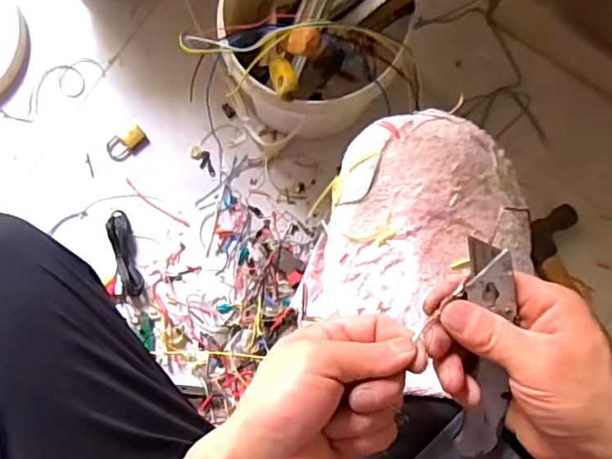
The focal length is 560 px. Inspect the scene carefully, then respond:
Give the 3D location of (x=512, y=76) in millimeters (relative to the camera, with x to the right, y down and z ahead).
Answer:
(293, -213, 868)

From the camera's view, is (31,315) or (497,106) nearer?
(31,315)

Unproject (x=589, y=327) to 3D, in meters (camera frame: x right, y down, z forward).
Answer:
(0.152, 0.055, 0.311)

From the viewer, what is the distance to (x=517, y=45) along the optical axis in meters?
0.877

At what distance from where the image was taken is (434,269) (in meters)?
0.407

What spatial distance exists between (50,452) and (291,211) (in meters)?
0.504

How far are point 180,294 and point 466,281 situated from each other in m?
0.536

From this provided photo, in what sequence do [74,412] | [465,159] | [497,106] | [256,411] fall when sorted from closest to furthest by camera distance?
[256,411] < [74,412] < [465,159] < [497,106]

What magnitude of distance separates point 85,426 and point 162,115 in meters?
0.534

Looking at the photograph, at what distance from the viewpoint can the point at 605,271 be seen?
2.670 feet

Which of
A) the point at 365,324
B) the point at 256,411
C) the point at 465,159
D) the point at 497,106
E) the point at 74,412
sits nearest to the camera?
the point at 256,411

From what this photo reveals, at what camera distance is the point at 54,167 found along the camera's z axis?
2.674 ft

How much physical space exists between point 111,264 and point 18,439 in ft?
1.387

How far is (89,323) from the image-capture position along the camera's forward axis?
0.431 meters

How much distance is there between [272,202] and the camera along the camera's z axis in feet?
2.697

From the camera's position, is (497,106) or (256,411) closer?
(256,411)

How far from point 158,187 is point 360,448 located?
586 millimetres

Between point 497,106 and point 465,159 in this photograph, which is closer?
point 465,159

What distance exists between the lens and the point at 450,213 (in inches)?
16.58

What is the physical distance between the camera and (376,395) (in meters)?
0.316

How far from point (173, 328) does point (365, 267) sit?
1.420ft

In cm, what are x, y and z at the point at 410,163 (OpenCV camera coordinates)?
(7.6, -4.6, 43.7)

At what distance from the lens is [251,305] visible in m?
0.787
